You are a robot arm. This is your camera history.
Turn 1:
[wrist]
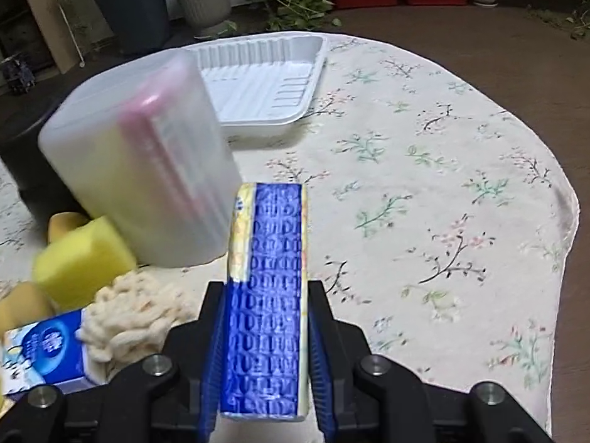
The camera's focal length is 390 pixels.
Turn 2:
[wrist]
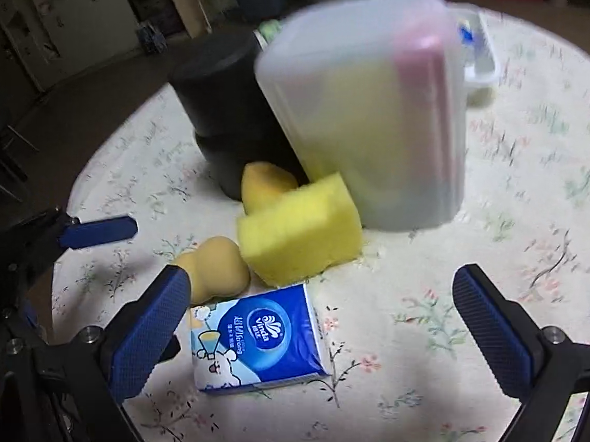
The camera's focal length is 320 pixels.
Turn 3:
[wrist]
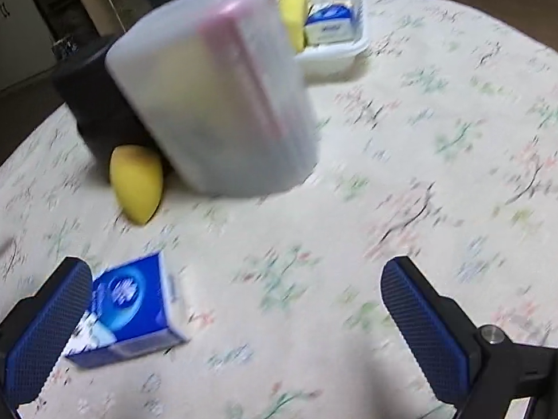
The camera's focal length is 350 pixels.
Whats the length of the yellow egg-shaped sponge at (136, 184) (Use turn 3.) 2.4in
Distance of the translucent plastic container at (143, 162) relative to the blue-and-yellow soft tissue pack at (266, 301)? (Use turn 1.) 5.4in
